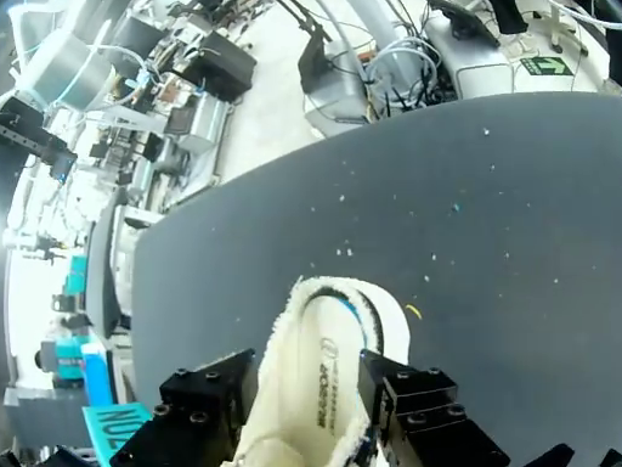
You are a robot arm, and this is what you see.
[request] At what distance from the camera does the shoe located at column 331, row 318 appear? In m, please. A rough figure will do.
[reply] 0.14 metres
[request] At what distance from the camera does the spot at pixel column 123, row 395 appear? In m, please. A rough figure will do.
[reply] 0.81 metres
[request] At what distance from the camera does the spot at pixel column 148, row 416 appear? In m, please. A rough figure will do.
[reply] 0.35 metres
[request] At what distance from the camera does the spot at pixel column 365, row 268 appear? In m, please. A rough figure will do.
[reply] 0.18 metres
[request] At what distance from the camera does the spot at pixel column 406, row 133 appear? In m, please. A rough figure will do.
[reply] 0.18 metres
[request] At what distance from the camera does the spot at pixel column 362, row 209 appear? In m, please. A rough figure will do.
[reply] 0.19 metres
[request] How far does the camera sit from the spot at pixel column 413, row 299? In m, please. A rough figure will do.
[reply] 0.15 metres
